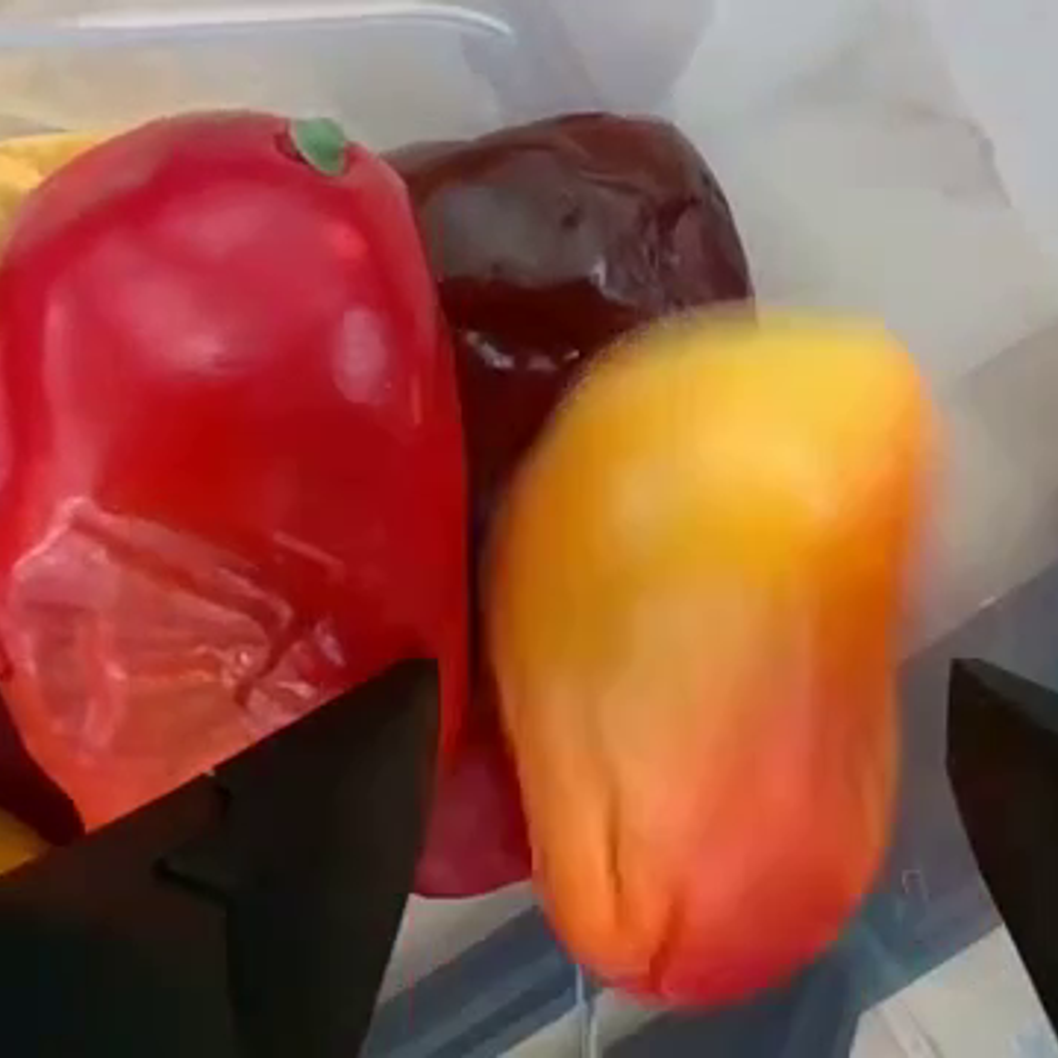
**Question:** A tray lid slides in from the camera's right side. Which is hidden last: the red pepper at pixel (195,512) or the orange-yellow mango-like fruit at pixel (697,556)?
(A) the orange-yellow mango-like fruit
(B) the red pepper
**Answer:** (B) the red pepper

**Question:** Would the red pepper at pixel (195,512) have to shift left in the image to move horizontally toward the orange-yellow mango-like fruit at pixel (697,556)?
(A) no
(B) yes
**Answer:** (A) no

